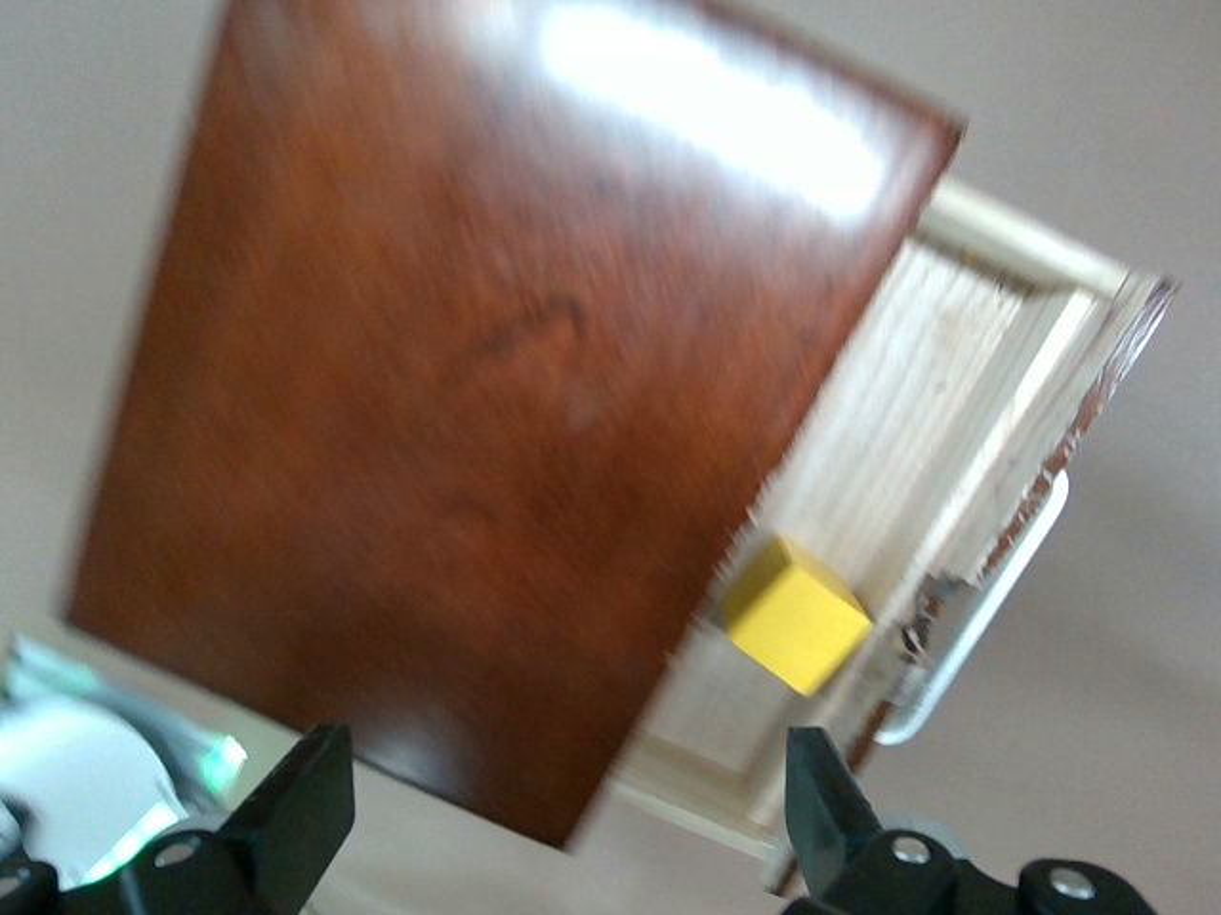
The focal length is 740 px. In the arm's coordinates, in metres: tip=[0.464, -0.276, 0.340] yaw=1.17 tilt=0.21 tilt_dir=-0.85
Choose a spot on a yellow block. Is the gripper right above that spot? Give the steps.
Yellow block: pixel (794, 618)
Going straight down, the gripper lands at: (622, 523)
Error right in the picture ≈ 0.076 m
Error up in the picture ≈ -0.058 m
Picture right, in the arm's axes = (cos(yaw), sin(yaw)) = (cos(1.17), sin(1.17)) = (0.390, 0.921)
Picture up, in the arm's axes = (-sin(yaw), cos(yaw)) = (-0.921, 0.390)
Move = error right · picture right + error up · picture up = 0.076 · (0.390, 0.921) + (-0.058) · (-0.921, 0.390) = (0.083, 0.047) m
Goal = tip + move = (0.464, -0.276) + (0.083, 0.047) = (0.547, -0.229) m
Length of the move = √(0.083² + 0.047²) = 0.095 m
Lined up (within 0.02 m)? 0.095 ≥ 0.02, so no
